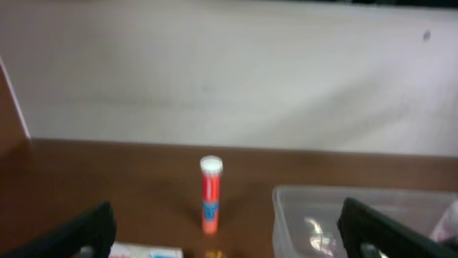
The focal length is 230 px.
In the direction the fingers point, how far is the white cap @ (210, 161) ahead of the jaws?
1. 5.6 inches
2. 3.6 inches
3. 8.9 inches
3
hand lined up w/ the white cap @ (210, 161) to within 2 inches?
1. No
2. Yes
1
